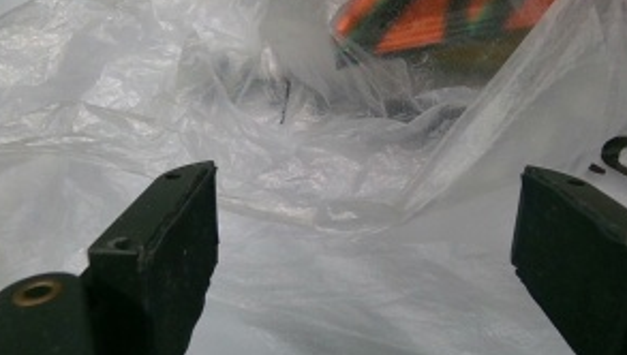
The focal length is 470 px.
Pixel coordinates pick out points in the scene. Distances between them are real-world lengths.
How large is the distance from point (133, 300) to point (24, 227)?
0.133 m

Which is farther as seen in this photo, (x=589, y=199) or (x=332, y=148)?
(x=332, y=148)

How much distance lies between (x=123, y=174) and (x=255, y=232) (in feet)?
0.198

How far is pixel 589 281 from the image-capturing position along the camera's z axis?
0.075 meters

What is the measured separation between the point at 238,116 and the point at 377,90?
57mm

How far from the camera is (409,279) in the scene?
5.97 inches

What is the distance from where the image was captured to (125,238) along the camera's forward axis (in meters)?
0.068

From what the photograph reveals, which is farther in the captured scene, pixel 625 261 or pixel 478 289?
pixel 478 289

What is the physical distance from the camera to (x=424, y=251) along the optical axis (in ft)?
0.513

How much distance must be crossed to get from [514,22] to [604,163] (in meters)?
0.065

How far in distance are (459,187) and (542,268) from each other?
7.5 centimetres

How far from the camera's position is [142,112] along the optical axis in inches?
7.66

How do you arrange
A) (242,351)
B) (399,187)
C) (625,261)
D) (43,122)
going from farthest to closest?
1. (43,122)
2. (399,187)
3. (242,351)
4. (625,261)

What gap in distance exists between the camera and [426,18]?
0.160 m

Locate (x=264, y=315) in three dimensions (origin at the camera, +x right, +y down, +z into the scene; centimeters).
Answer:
(-1.5, 4.3, 14.8)

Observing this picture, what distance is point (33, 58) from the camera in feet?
0.721

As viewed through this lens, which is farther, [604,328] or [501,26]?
[501,26]

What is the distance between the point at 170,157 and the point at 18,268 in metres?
0.063

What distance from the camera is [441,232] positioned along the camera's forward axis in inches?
6.28

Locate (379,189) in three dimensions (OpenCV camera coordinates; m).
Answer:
(0.024, 0.004, 0.170)

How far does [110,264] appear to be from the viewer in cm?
6.4

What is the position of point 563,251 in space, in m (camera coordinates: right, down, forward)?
(0.044, 0.013, 0.082)

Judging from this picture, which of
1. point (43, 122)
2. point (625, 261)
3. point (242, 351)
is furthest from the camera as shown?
point (43, 122)
